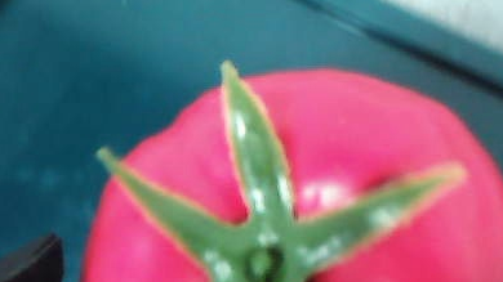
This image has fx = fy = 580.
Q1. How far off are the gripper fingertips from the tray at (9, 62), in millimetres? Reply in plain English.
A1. Straight-line range from the fingertips to the tray at (9, 62): 102 millimetres.

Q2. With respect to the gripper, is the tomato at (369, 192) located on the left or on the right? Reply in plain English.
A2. To center on the tomato at (369, 192), the arm must translate right.

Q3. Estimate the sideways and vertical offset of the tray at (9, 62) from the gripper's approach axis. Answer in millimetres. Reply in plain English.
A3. Aligning the claw with the tray at (9, 62) in the tool frame takes 79 millimetres left and 24 millimetres up.

